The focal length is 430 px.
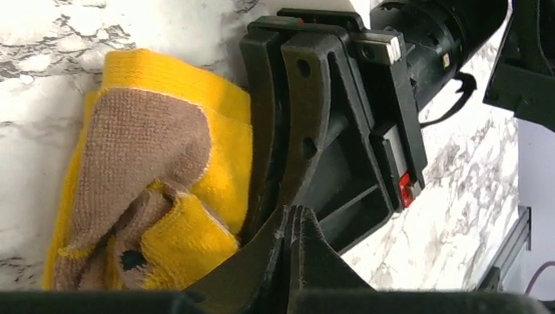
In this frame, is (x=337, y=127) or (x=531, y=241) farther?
(x=531, y=241)

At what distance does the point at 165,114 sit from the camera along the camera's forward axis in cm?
15.7

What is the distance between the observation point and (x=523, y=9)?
0.615 feet

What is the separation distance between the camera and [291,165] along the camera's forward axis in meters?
0.185

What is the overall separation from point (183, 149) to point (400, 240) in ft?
0.877

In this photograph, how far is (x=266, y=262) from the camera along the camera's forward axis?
93mm

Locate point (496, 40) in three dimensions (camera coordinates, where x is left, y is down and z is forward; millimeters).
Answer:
(-295, -158, 563)

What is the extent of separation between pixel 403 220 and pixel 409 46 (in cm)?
21.7

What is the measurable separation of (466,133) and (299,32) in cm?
38.1

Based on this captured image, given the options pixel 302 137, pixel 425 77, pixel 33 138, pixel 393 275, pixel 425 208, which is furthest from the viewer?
pixel 425 208

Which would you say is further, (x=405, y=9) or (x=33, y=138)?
(x=405, y=9)

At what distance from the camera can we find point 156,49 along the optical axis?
0.609ft

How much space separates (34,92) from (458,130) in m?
0.428

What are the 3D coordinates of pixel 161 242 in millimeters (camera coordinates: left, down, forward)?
(41, 31, 158)

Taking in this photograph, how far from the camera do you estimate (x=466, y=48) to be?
0.219 metres

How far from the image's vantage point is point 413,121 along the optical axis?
189mm

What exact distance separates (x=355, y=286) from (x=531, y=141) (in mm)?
792

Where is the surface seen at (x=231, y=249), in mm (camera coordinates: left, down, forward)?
(18, 38, 179)

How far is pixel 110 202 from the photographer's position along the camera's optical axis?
148 mm

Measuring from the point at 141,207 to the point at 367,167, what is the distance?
0.317 feet

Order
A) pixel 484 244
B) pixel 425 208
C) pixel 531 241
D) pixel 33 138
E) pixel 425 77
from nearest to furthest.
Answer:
pixel 33 138 < pixel 425 77 < pixel 425 208 < pixel 484 244 < pixel 531 241

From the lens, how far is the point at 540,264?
2.600 feet

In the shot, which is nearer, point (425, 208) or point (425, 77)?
point (425, 77)
